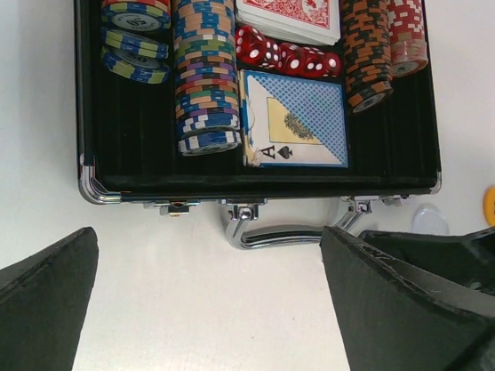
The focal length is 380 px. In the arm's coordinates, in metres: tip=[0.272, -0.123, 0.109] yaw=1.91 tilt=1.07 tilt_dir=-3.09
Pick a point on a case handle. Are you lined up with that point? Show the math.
Case handle: pixel (273, 237)
Where the gripper would land if it went straight down: (134, 236)
Error right in the picture ≈ 0.102 m
Error up in the picture ≈ -0.001 m
Picture right, in the arm's axes = (cos(yaw), sin(yaw)) = (cos(1.91), sin(1.91)) = (-0.333, 0.943)
Picture up, in the arm's axes = (-sin(yaw), cos(yaw)) = (-0.943, -0.333)
Move = error right * picture right + error up * picture up = 0.102 * (-0.333, 0.943) + (-0.001) * (-0.943, -0.333) = (-0.033, 0.097) m
Goal = tip + move = (0.272, -0.123) + (-0.033, 0.097) = (0.239, -0.026) m
Length of the move = sqrt((-0.033)^2 + 0.097^2) = 0.102 m
Lined up (within 0.02 m)? 0.102 >= 0.02, so no
